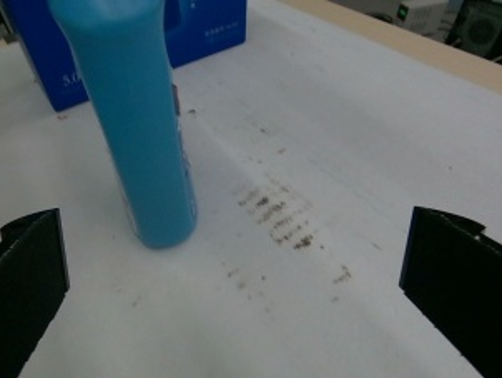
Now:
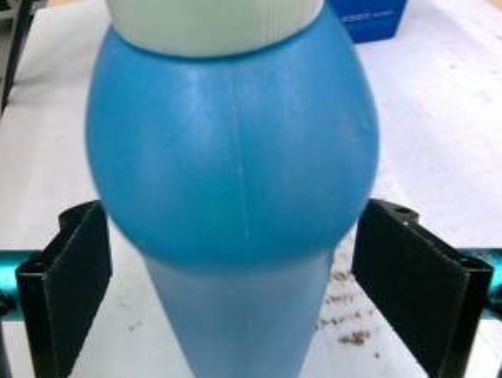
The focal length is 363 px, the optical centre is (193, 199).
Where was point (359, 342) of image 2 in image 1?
[308, 243]
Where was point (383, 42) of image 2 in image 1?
[237, 47]
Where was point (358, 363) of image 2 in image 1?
[313, 257]
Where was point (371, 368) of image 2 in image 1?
[322, 257]
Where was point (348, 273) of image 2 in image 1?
[281, 204]
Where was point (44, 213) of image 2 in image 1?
hidden
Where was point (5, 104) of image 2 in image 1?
out of view
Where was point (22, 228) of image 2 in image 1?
out of view
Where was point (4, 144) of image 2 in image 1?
out of view
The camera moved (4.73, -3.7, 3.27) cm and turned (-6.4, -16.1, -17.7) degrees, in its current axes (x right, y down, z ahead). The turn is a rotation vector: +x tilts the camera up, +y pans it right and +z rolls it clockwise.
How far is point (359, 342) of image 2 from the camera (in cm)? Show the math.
Match in image 1: (308, 243)
Lens distortion: small
Corrected for the turn = (308, 243) rotated by (6.4, 16.1, 17.7) degrees = (414, 260)
Parallax in y = 260 − 342 = -82 px
Pixels from centre = 260 − 199 = 61 px
Depth = (focal length × move down − pixels from centre × move ahead) / parallax = (363 × (-3.7) − 61 × 3.27) / (-82) = (-1343.1 − 199.47) / (-82) = -1542.57 / (-82) = 18.8 cm
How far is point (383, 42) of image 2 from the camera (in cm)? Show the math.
Match in image 1: (237, 47)
Lens distortion: small
Corrected for the turn = (237, 47) rotated by (6.4, 16.1, 17.7) degrees = (412, 20)
Parallax in x = 412 − 383 = 29 px
Pixels from centre = 412 − 193 = 219 px
Depth = (focal length × move right − pixels from centre × move ahead) / parallax = (363 × 4.73 − 219 × 3.27) / 29 = (1716.99 − 716.13) / 29 = 1000.86 / 29 = 34.5 cm
